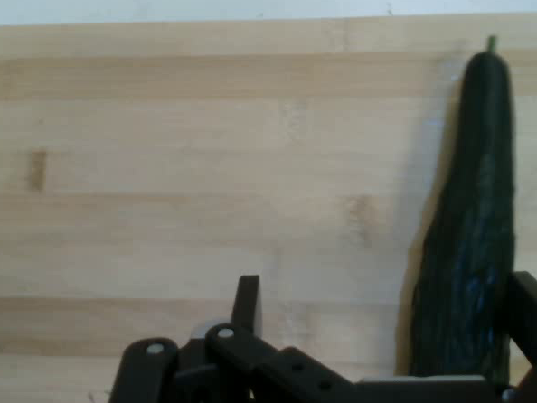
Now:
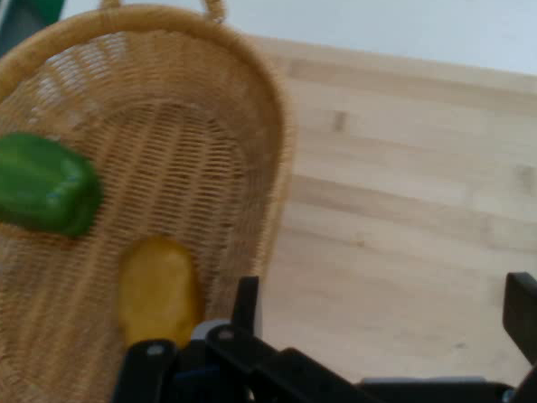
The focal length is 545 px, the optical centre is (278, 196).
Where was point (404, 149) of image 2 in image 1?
[154, 203]
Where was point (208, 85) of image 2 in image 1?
out of view
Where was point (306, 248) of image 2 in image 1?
out of view
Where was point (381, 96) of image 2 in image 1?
[103, 105]
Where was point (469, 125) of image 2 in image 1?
[258, 134]
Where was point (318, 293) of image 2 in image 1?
out of view
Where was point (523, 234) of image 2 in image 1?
[372, 332]
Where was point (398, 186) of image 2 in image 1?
[149, 280]
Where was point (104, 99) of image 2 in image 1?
out of view
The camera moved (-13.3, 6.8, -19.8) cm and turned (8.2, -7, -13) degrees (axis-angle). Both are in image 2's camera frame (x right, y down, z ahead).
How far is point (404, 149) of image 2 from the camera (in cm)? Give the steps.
Same point in image 1: (154, 203)
Lens distortion: small
With the camera's turn undone = (154, 203) rotated by (-8.2, 7, 13) degrees = (214, 260)
Parallax in x = 214 - 404 = -190 px
Pixels from centre = 214 - 278 = -64 px
Depth = (focal length · move right - pixels from centre · move ahead) / parallax = (545 · (-13.3) - (-64) · (-19.8)) / (-190) = (-7248.5 - 1267.2) / (-190) = -8515.7 / (-190) = 44.8 cm
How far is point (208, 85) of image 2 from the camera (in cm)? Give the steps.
Same point in image 1: out of view, so can't triangulate
Depth by eye ≈ 47.5 cm
